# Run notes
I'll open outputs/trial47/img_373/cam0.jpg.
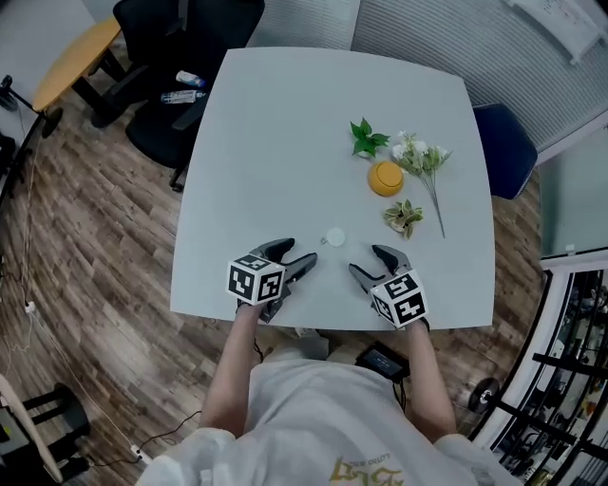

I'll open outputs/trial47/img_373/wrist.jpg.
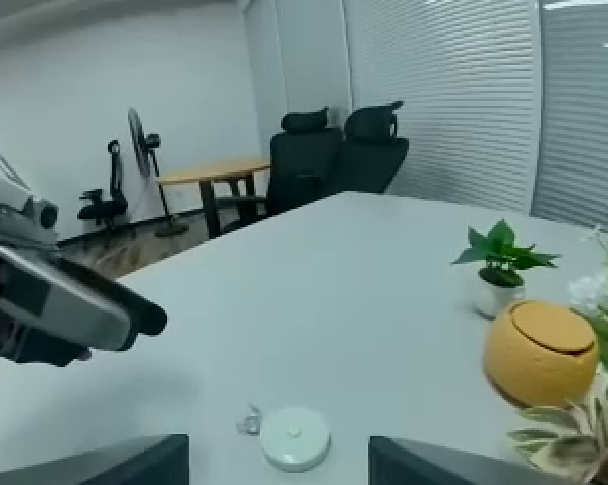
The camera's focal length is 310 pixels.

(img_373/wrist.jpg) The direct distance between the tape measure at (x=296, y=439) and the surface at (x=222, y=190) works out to 133.0 inches.
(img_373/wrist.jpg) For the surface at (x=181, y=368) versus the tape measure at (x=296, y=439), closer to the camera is the tape measure at (x=296, y=439).
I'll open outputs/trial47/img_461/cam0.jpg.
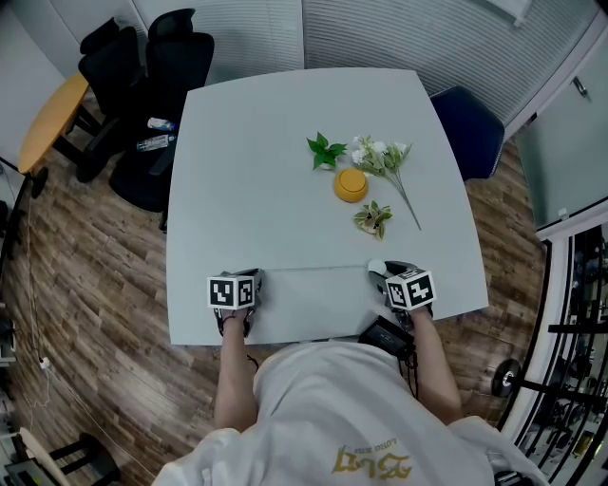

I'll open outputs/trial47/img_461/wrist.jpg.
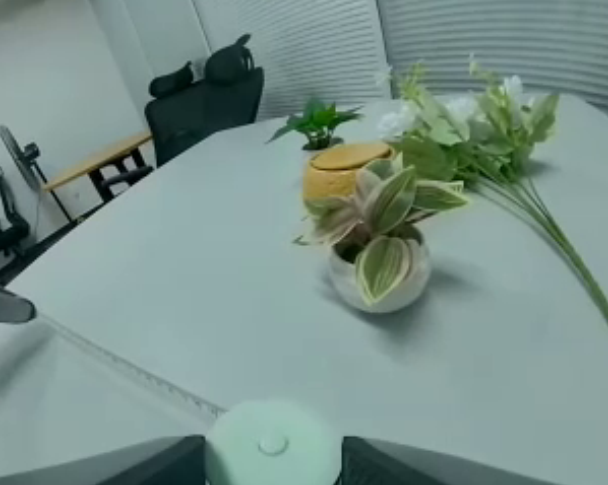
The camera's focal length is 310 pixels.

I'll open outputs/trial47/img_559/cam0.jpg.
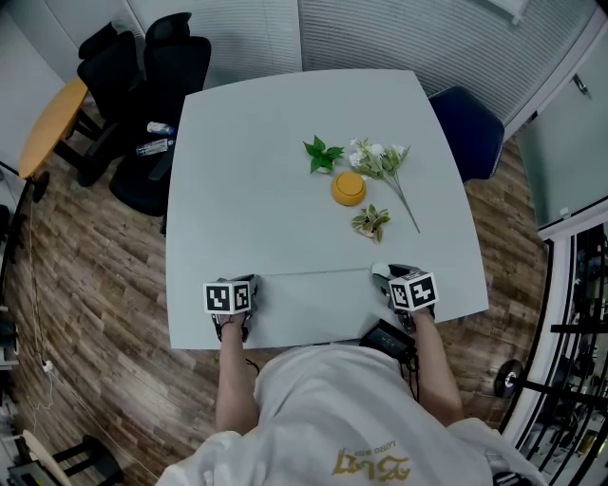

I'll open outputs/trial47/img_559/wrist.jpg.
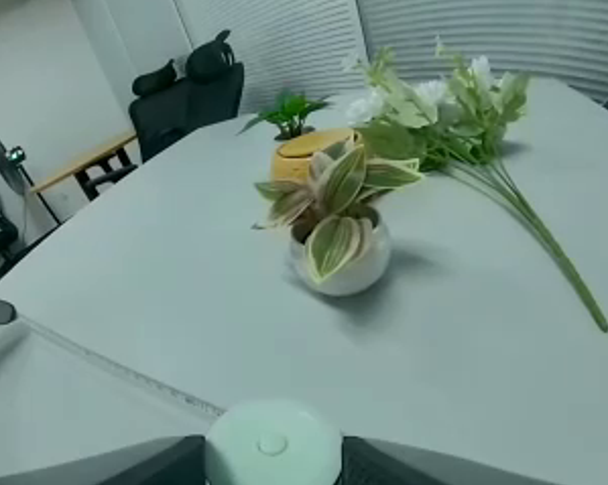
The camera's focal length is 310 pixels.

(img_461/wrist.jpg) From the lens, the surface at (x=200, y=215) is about 15.9 inches away.
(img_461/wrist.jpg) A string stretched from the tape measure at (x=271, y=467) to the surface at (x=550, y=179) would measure 14.7 inches.
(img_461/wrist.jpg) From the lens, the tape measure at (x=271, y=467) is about 3.4 inches away.
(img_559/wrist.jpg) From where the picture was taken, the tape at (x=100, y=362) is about 7.5 inches away.
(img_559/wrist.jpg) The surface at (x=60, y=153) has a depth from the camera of 112.5 inches.
